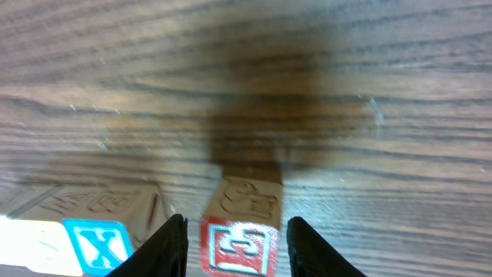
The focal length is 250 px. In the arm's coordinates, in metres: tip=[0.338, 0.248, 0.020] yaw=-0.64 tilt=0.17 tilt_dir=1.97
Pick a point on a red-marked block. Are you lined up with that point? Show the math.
Red-marked block: at (240, 230)
Going straight down, the gripper lands at: (243, 229)
Error right in the image ≈ -0.001 m
Error up in the image ≈ 0.003 m
Image right, in the arm's axes = (cos(yaw), sin(yaw)) = (cos(-0.64), sin(-0.64)) = (0.802, -0.597)
Image up, in the arm's axes = (-sin(yaw), cos(yaw)) = (0.597, 0.802)
Move = error right × image right + error up × image up = -0.001 × (0.802, -0.597) + 0.003 × (0.597, 0.802) = (0.001, 0.003) m
Target = tip + move = (0.338, 0.248) + (0.001, 0.003) = (0.339, 0.251) m
Distance to move = √(0.001² + 0.003²) = 0.003 m
Lined up (within 0.02 m)? 0.003 < 0.02, so yes
